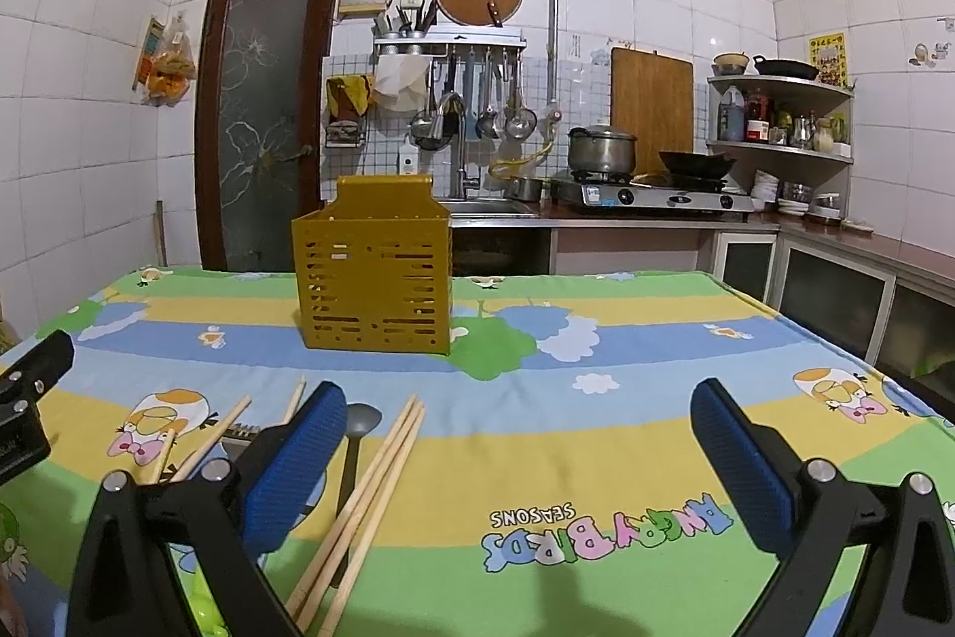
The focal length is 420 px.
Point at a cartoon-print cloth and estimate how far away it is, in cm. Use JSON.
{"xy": [562, 542], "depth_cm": 18.3}
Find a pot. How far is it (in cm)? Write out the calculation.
Location: (596, 149)
Endpoints: (568, 149), (634, 151)
Apparent size = sqrt((634 - 568)^2 + (151 - 149)^2) = 66 px
True size ≈ 23.0 cm
Depth = focal length * true size / apparent size = 420 * 23.0 / 66 = 146.4 cm
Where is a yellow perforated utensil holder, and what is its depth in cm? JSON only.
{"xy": [373, 256], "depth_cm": 36.7}
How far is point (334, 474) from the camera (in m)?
0.22
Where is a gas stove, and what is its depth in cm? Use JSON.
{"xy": [584, 194], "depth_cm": 125.5}
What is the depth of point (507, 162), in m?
1.63
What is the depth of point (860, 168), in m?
1.40
